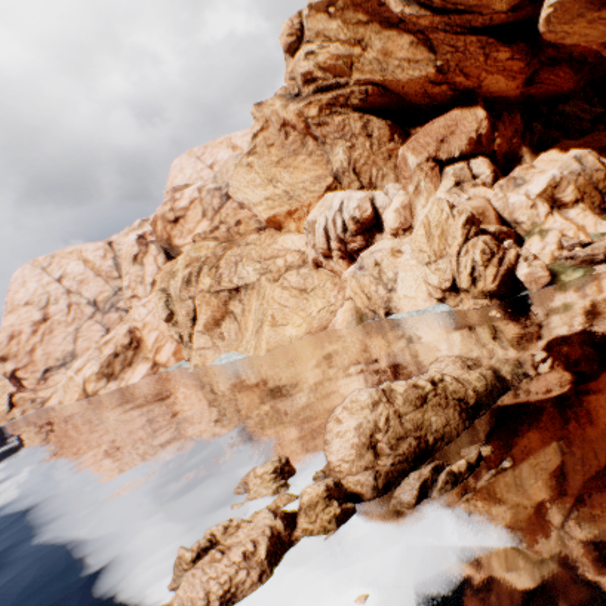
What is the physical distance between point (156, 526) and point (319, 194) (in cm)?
4587

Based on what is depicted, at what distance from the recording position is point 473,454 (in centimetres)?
1310

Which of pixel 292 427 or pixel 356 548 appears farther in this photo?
pixel 292 427

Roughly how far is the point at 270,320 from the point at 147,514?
113 feet

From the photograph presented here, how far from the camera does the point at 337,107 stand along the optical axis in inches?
2041

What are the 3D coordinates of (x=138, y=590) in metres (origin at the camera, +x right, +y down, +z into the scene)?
(-4.74, 8.47, 14.42)

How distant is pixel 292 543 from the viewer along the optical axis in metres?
13.3

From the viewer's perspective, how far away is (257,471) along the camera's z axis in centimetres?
1778

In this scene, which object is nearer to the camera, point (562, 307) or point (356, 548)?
point (356, 548)

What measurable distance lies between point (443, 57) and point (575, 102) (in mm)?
19667

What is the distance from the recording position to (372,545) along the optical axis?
11632mm

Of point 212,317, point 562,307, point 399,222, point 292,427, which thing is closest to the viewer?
point 292,427

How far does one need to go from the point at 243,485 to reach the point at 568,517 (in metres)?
11.9

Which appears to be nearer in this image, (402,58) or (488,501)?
(488,501)

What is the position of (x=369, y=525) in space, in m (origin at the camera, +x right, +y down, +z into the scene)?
(1.85, 6.06, 12.58)

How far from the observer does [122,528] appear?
64.4 feet

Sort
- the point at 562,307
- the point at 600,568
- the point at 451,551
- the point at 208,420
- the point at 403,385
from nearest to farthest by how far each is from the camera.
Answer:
the point at 600,568, the point at 451,551, the point at 403,385, the point at 562,307, the point at 208,420

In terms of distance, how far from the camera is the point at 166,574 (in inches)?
577

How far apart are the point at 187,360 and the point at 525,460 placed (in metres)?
59.3

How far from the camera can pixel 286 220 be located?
63.1m

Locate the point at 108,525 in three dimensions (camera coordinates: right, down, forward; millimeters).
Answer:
(-7870, 9219, 20540)

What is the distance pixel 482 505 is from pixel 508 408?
5545mm

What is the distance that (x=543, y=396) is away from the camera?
617 inches
